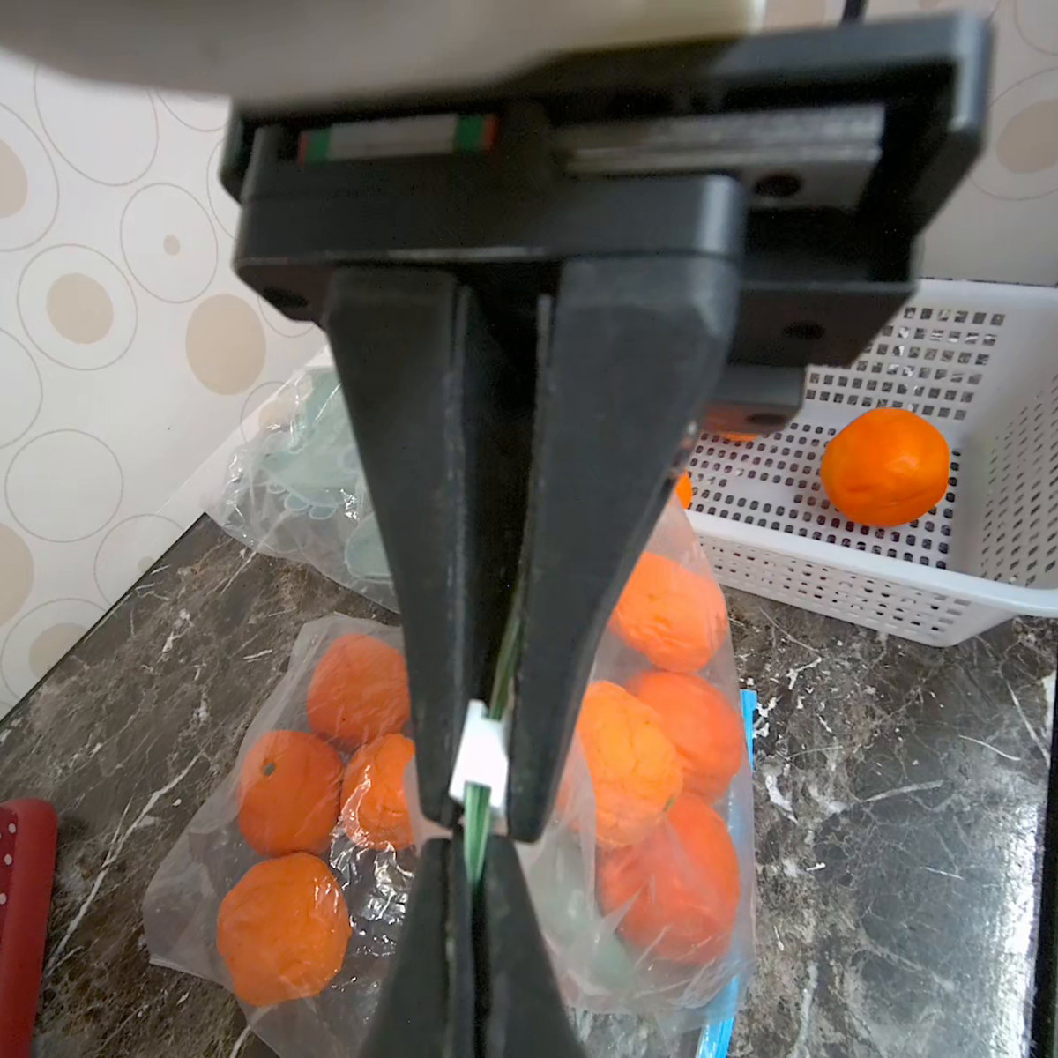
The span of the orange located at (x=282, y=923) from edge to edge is 7 centimeters.
